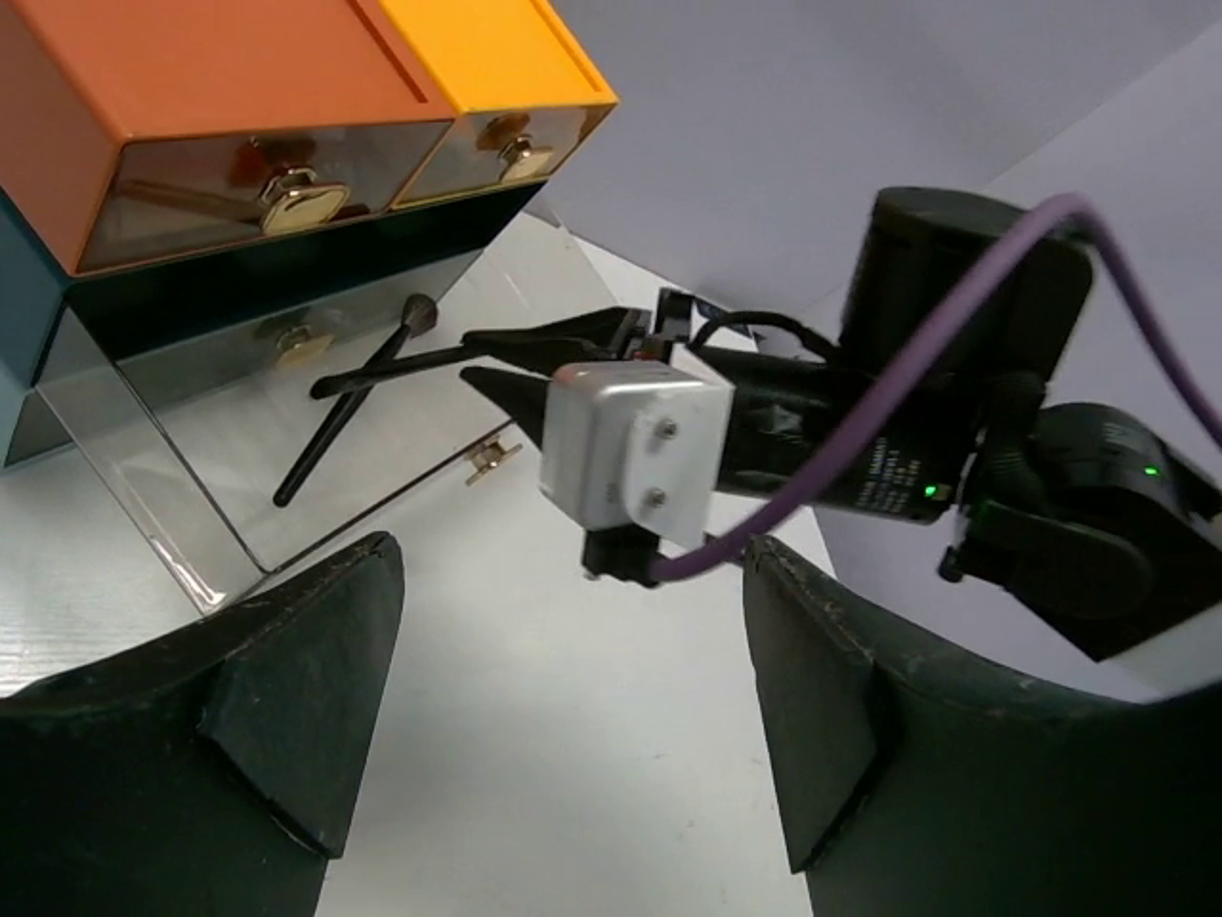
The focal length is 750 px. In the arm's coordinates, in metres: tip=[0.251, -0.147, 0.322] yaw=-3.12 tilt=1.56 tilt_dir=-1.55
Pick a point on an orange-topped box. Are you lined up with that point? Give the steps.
Orange-topped box: at (176, 125)
Spot straight below the gripper: (127, 829)
Gap right in the picture ≈ -0.105 m, after correcting for the viewing angle (in raw pixels, the point is right of the landing spot)
Gap up in the picture ≈ 0.145 m
Picture right, in the arm's axes = (cos(yaw), sin(yaw)) = (cos(-3.12), sin(-3.12)) = (-1.000, -0.022)
Picture up, in the arm's axes = (-sin(yaw), cos(yaw)) = (0.022, -1.000)
Move = gap right × picture right + gap up × picture up = -0.105 × (-1.000, -0.022) + 0.145 × (0.022, -1.000) = (0.108, -0.143) m
Goal = tip + move = (0.251, -0.147) + (0.108, -0.143) = (0.359, -0.290) m
Distance to move = √(0.108² + (-0.143)²) = 0.179 m
Lined up (within 0.02 m)? 0.179 ≥ 0.02, so no
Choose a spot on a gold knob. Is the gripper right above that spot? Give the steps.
Gold knob: at (298, 201)
Spot straight below the gripper: (127, 829)
Gap right in the picture ≈ -0.062 m, after correcting for the viewing angle (in raw pixels, the point is right of the landing spot)
Gap up in the picture ≈ 0.183 m
Picture right, in the arm's axes = (cos(yaw), sin(yaw)) = (cos(-3.12), sin(-3.12)) = (-1.000, -0.022)
Picture up, in the arm's axes = (-sin(yaw), cos(yaw)) = (0.022, -1.000)
Move = gap right × picture right + gap up × picture up = -0.062 × (-1.000, -0.022) + 0.183 × (0.022, -1.000) = (0.066, -0.182) m
Goal = tip + move = (0.251, -0.147) + (0.066, -0.182) = (0.317, -0.329) m
Distance to move = √(0.066² + (-0.182)²) = 0.194 m
Lined up (within 0.02 m)? 0.194 ≥ 0.02, so no
